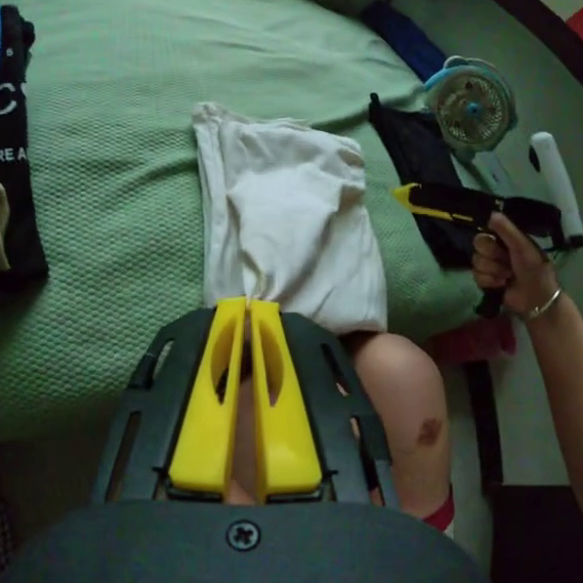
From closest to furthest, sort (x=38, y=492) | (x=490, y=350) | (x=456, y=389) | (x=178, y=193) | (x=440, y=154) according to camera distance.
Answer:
(x=178, y=193) < (x=38, y=492) < (x=440, y=154) < (x=490, y=350) < (x=456, y=389)

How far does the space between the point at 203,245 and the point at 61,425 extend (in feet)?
0.909

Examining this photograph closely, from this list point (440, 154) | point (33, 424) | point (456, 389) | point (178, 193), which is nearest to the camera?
point (33, 424)

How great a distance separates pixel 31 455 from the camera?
462 mm

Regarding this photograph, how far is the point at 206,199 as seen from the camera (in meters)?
0.356

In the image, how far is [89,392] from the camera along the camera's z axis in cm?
24.3

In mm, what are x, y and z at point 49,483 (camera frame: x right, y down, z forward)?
(-621, 497, 461)

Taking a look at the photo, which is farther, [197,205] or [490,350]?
[490,350]

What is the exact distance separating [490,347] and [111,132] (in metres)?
1.488

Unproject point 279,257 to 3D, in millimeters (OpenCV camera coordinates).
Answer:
(-15, -44, 367)

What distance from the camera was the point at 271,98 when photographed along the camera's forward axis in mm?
507

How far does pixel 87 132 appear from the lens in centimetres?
29.0

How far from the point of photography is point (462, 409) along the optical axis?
1428 millimetres

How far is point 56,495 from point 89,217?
748 mm

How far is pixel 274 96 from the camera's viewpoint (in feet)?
1.688

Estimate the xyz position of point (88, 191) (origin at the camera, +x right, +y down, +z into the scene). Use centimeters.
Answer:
(-24.0, -12.9, 28.2)

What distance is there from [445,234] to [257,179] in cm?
41.3

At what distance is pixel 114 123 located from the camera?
0.314 m

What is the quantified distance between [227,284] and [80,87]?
394mm

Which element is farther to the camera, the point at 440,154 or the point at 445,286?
the point at 440,154

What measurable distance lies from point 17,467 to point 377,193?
3.595 ft

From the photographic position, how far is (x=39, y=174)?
24.6 cm

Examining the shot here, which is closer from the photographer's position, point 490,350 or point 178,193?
point 178,193
